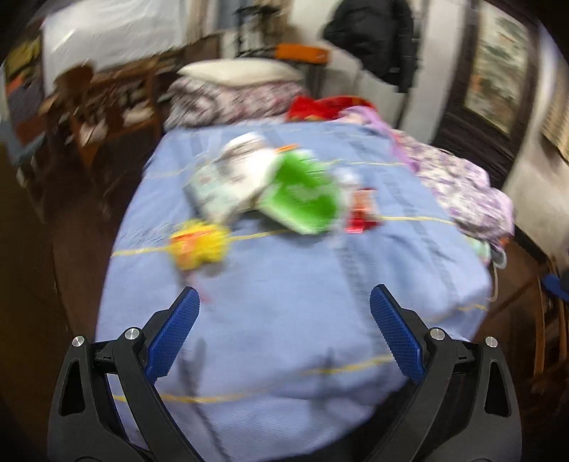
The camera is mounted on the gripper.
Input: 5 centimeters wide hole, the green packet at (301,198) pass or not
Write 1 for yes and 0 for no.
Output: 0
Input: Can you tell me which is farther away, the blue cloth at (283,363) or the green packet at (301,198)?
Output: The green packet.
